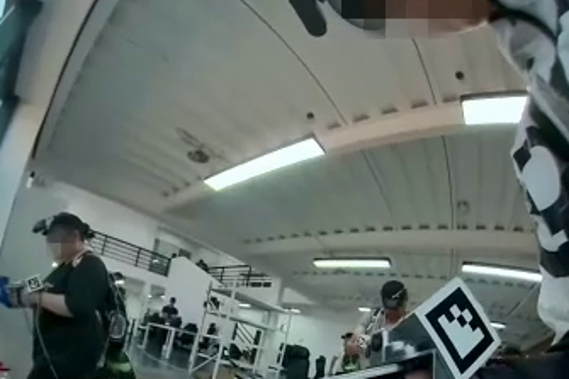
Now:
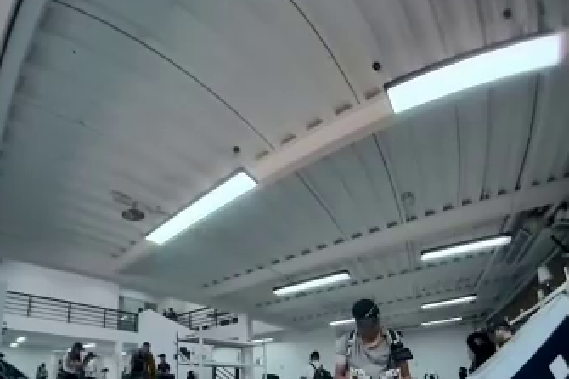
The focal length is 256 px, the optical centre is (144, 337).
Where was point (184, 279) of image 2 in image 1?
[228, 230]
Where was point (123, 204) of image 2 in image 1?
[189, 145]
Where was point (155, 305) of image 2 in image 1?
[189, 253]
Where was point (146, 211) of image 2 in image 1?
[211, 155]
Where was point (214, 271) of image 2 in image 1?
[260, 229]
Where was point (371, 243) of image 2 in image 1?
[418, 239]
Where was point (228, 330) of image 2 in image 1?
[259, 292]
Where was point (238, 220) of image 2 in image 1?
[296, 183]
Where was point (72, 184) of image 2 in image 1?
[141, 117]
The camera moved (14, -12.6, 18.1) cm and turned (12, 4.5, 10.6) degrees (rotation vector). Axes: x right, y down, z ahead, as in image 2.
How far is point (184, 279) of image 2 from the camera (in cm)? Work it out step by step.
In image 1: (228, 230)
Lens distortion: too large to triangulate
Estimated depth ~ 430.6 cm
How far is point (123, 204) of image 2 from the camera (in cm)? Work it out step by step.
In image 1: (189, 145)
Lens distortion: too large to triangulate
Estimated depth ~ 244.8 cm
